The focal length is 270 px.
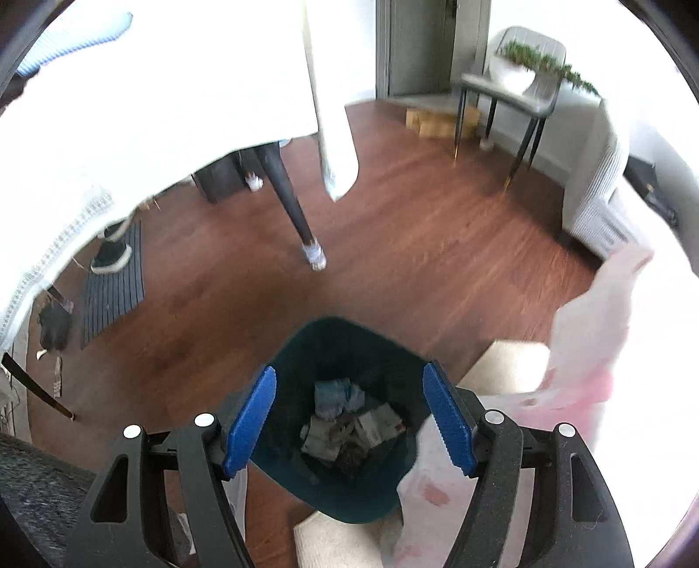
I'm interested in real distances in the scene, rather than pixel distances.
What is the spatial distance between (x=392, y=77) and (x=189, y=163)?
82.83 inches

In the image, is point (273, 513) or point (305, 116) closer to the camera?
point (305, 116)

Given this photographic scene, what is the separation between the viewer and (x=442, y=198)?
3.084 feet

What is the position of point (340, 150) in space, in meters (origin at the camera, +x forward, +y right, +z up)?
(0.410, -0.015, 0.244)

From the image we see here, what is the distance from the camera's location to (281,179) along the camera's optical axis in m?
0.522

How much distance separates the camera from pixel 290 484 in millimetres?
260

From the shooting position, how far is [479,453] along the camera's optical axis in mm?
61

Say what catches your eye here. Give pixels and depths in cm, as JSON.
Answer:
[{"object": "dark trash bin", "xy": [341, 345], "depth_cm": 41.1}, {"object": "dark leg", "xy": [292, 209], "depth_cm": 59.4}]

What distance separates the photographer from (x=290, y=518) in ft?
1.349

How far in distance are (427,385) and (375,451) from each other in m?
0.471

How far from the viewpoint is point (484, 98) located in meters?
1.105

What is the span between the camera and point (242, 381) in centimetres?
59.1

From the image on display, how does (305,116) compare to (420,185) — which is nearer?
(305,116)

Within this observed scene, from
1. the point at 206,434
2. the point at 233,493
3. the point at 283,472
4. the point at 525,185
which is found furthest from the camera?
the point at 525,185

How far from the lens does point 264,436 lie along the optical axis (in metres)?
0.351

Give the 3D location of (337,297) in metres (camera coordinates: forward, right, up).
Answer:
(0.711, -0.029, -0.007)

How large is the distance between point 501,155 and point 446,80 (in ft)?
4.665

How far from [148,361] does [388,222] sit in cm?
88.6
